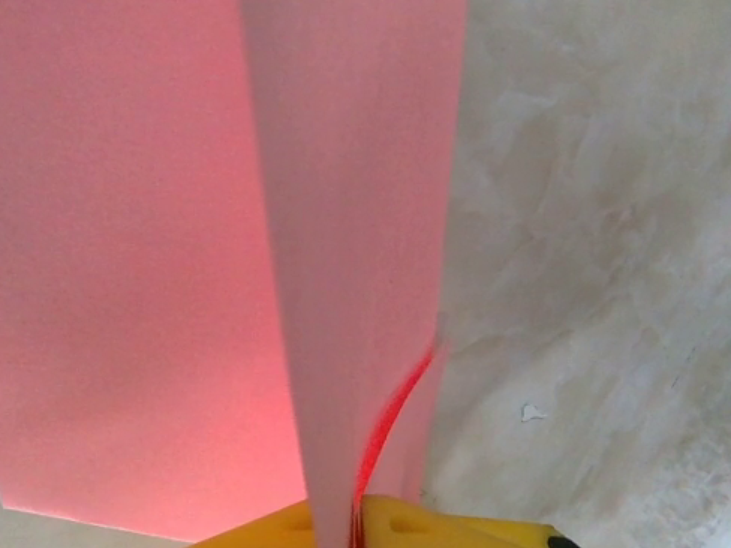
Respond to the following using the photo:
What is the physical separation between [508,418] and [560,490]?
72 mm

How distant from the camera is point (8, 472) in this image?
0.10 metres

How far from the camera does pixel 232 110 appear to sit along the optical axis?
0.09 meters

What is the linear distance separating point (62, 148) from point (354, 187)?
0.05m

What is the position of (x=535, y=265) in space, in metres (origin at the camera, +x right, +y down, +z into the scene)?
(0.048, -0.002, 0.167)

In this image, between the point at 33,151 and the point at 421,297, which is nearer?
the point at 33,151

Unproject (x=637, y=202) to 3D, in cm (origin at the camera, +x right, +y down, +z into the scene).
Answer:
(8.6, -2.2, 18.9)

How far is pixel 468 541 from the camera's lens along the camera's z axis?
0.07m

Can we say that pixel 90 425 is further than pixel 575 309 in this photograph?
No

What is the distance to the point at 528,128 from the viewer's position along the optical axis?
0.14 meters

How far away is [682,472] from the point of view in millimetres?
333

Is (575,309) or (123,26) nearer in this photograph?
(123,26)

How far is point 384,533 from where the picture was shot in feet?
0.24

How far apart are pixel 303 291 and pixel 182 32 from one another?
5.0 cm

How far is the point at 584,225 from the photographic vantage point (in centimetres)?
17.5

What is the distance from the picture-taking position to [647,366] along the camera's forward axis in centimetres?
24.4

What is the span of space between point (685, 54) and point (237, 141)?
0.14m
